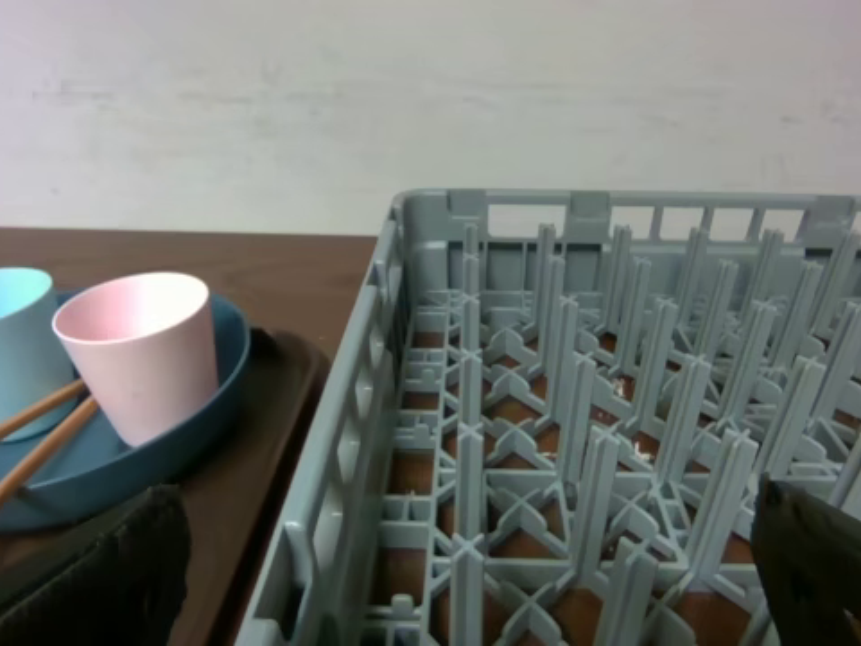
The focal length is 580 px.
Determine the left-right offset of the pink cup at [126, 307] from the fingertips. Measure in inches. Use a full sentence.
Relative to the jaws, the side-to-side position of the pink cup at [126, 307] is 8 in to the left.

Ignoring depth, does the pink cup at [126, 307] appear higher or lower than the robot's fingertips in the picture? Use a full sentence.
In the picture, the pink cup at [126, 307] appears higher than the robot's fingertips.

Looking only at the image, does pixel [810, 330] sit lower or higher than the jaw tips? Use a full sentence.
In the image, pixel [810, 330] appears higher than the jaw tips.

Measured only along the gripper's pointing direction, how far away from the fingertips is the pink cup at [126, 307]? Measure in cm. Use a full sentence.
The fingertips would draw level with the pink cup at [126, 307] after a forward move of 23 cm.

